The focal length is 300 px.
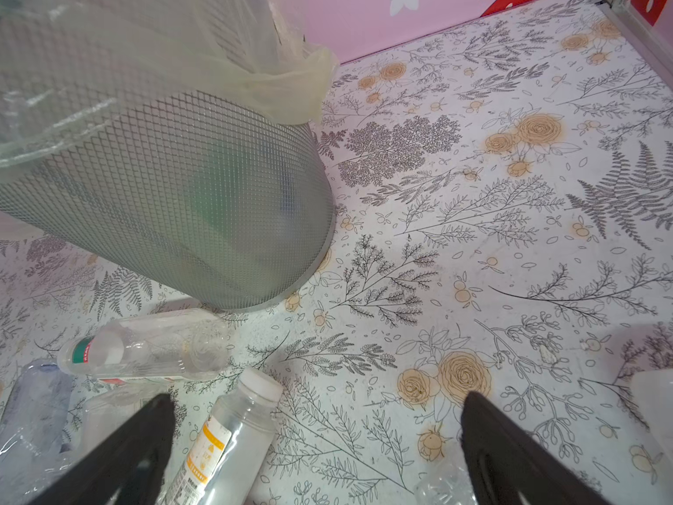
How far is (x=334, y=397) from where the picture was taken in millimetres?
276

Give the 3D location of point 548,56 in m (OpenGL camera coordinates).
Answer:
(0.267, 0.232, -0.386)

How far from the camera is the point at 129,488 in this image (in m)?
0.078

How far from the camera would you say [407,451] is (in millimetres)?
245

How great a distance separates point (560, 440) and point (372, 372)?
0.457ft

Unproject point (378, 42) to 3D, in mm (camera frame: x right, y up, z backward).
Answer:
(70, 338, -507)

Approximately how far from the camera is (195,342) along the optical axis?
31.5cm

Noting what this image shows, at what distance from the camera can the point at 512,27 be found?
42.7 cm

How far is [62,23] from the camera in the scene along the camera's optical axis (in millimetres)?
93

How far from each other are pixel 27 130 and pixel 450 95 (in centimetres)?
42.9

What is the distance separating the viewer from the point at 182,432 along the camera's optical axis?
11.94 inches

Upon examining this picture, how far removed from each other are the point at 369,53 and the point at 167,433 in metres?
0.587

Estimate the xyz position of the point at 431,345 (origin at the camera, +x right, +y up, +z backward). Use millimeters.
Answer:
(84, -77, -274)

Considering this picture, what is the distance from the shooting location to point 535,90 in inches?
14.46

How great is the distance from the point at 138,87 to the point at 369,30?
1.596 feet

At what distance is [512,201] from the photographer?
31.4 centimetres

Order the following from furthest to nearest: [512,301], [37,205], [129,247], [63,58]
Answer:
[512,301]
[129,247]
[37,205]
[63,58]

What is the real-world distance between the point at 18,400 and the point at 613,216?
0.656m

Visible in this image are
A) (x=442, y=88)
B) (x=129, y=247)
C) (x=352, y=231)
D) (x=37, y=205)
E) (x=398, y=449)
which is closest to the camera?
(x=37, y=205)

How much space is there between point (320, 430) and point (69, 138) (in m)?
0.265

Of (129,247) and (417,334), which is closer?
(129,247)

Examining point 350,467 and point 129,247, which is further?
point 350,467

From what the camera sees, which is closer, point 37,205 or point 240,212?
point 37,205
